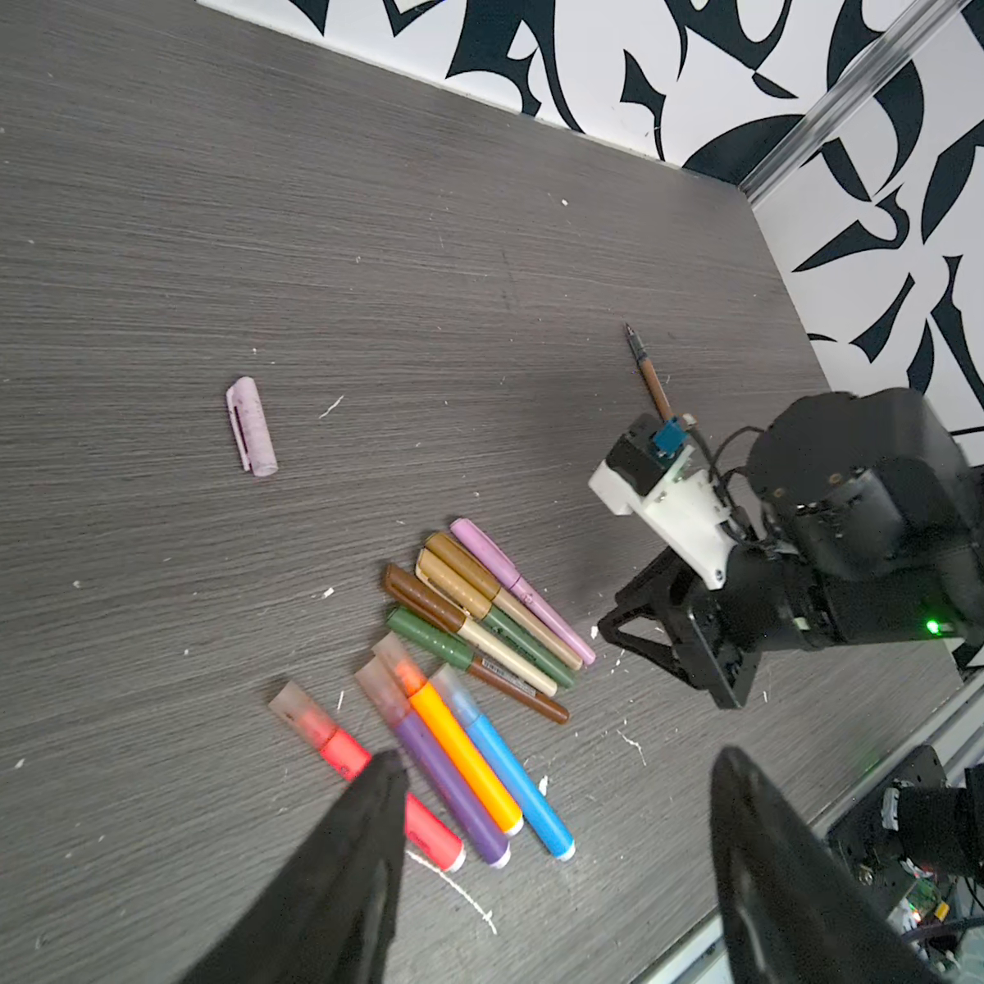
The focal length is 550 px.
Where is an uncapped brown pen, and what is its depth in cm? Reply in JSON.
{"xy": [649, 380], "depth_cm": 55.3}
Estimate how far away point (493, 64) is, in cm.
59.3
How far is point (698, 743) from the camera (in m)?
0.431
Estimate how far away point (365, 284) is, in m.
0.423
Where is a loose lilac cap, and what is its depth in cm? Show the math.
Pixel: (252, 427)
Opposite edges: (237, 380), (263, 477)
Span in the image = √((263 − 237)² + (477 − 380)²) = 100 px
Actual span ≈ 5.9 cm
Distance from the camera = focal length × actual span ÷ span in the image = 550 × 5.9 ÷ 100 = 32.5 cm
